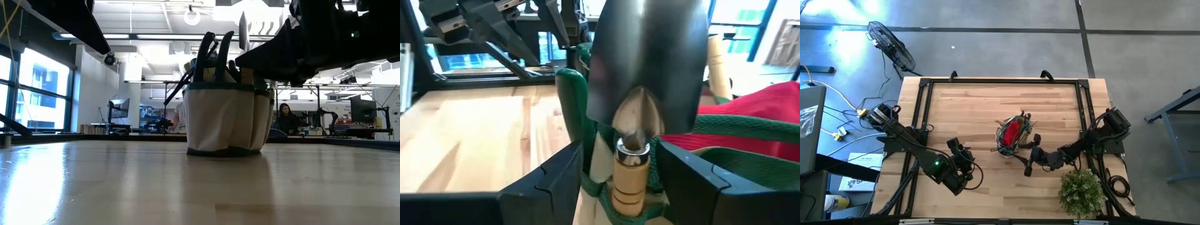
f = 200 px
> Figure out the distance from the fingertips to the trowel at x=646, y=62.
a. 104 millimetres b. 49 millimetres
b.
